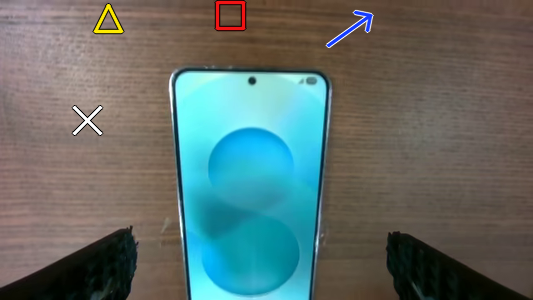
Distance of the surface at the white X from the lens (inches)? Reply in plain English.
Close to 4.9 inches.
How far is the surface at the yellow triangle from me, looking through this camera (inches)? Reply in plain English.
The surface at the yellow triangle sits about 4.4 inches away.
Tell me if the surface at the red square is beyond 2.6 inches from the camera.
yes
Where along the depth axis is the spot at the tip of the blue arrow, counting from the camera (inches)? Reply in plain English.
That's 4.8 inches.
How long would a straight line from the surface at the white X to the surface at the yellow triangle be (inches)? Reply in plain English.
That's roughly 1.8 inches.
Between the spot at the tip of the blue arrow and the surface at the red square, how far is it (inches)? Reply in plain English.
Approximately 2.5 inches.
